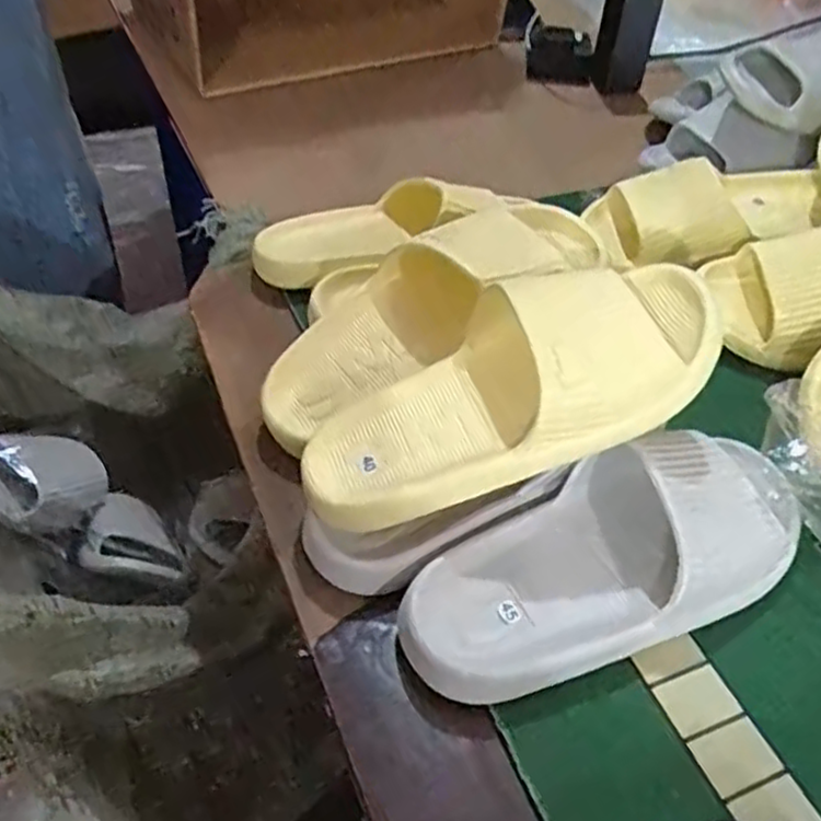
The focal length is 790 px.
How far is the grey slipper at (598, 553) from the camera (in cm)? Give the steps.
Edges: (400, 644), (789, 487)
True span across the line of sight ≈ 23.1 cm
Span in the image = √((789 − 400)² + (644 − 487)²) = 419 px
Depth = focal length × true span / span in the image = 790 × 23.1 / 419 = 43.6 cm
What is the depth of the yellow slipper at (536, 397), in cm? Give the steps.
Edges: (301, 458), (716, 305)
True span across the line of sight ≈ 24.7 cm
Span in the image = √((716 − 301)² + (458 − 305)²) = 442 px
Depth = focal length × true span / span in the image = 790 × 24.7 / 442 = 44.1 cm
